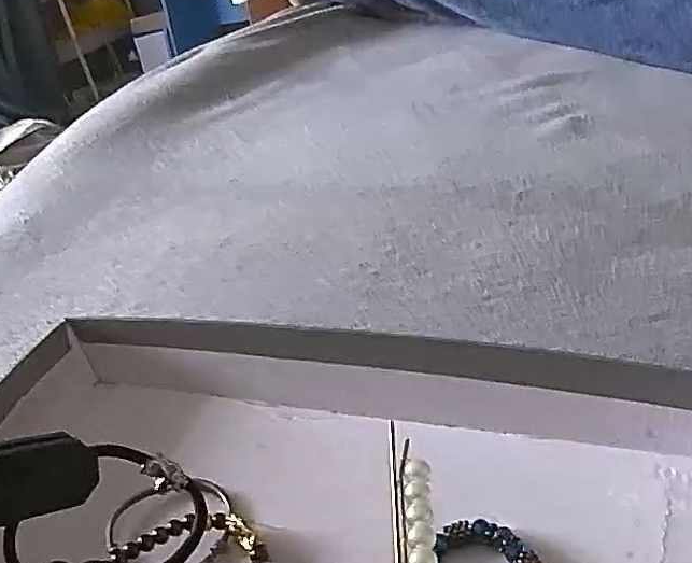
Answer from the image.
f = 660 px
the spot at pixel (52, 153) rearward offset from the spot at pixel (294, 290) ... 0.256 m
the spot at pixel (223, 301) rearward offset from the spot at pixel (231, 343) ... 0.089 m
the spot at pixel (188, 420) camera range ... 0.256 m
